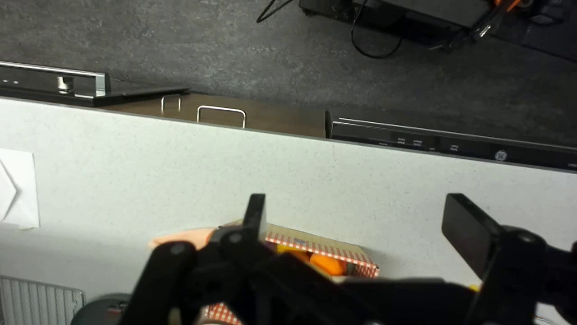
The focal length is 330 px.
<question>Determine the additional camera distance of pixel <456, 174> over pixel <368, 311>.
1: 301 mm 2: 502 mm 3: 838 mm 4: 1397 mm</question>
<answer>2: 502 mm</answer>
<question>does pixel <542, 153> sit closer to the lens than pixel <408, 83> does
1: No 2: Yes</question>
<answer>2: Yes</answer>
<question>nearer the camera? pixel <428, 111> or pixel <283, 262>
1: pixel <428, 111> 2: pixel <283, 262></question>
<answer>2: pixel <283, 262></answer>
<question>Could you work out the distance between pixel <408, 83> and pixel <283, 262>?
1: 1434 mm 2: 2070 mm</question>
<answer>1: 1434 mm</answer>
<question>How far away does pixel <289, 111> sit from the point where this was shot?
1: 1078 mm 2: 482 mm 3: 721 mm</question>
<answer>1: 1078 mm</answer>
